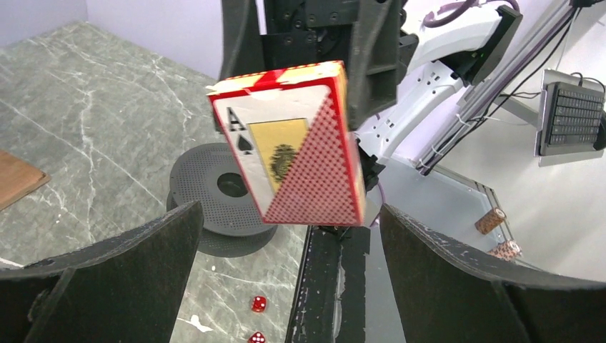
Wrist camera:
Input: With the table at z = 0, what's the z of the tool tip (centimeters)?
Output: 34 centimetres
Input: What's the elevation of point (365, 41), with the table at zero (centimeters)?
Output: 41 centimetres
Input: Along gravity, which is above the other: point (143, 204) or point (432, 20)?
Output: point (432, 20)
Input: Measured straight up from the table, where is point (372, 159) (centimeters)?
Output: 16 centimetres
